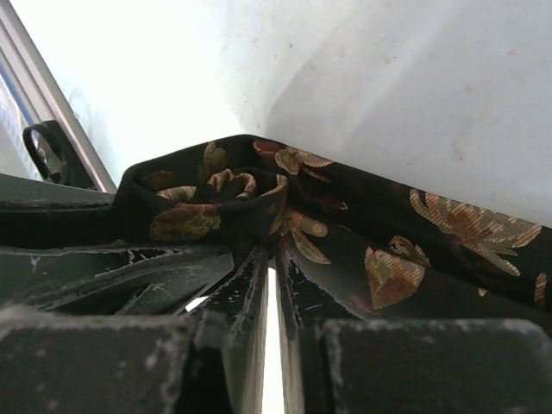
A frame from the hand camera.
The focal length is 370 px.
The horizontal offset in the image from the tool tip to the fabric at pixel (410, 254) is 4.7 centimetres right.
